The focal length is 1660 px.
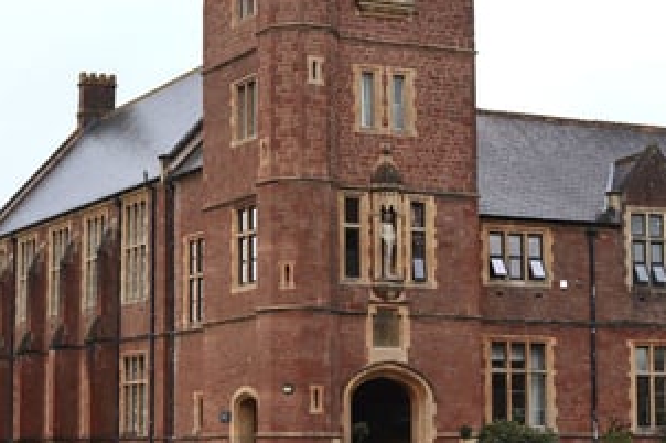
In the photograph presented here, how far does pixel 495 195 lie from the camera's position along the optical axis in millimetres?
50381

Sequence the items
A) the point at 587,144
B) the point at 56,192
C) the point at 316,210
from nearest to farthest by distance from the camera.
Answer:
the point at 316,210
the point at 587,144
the point at 56,192

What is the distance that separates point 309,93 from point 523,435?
11235mm

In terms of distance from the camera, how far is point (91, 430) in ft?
184

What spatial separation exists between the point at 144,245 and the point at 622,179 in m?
15.5

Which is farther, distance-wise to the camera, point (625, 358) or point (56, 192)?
point (56, 192)

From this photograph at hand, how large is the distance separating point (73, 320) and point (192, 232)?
10.3 meters

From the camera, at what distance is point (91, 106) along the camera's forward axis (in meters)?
71.7

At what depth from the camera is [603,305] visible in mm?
51332

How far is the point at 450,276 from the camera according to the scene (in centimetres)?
4738

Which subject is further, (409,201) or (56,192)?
(56,192)

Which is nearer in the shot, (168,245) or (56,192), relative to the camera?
(168,245)

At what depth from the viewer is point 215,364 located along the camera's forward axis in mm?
47684

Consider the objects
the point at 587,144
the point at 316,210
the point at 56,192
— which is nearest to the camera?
the point at 316,210

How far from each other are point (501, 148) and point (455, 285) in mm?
6886

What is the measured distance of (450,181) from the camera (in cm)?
4759

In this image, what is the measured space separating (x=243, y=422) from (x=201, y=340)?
3.89 meters

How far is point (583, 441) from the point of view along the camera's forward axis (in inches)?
1978

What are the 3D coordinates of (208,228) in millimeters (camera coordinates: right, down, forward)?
(-3655, 192, 48614)

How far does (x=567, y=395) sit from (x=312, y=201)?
36.3ft

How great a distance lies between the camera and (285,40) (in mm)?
45073

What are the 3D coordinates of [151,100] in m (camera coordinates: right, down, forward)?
(-7.13, -4.76, 64.81)

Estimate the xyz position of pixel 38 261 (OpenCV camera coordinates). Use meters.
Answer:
(-11.30, 1.52, 63.41)
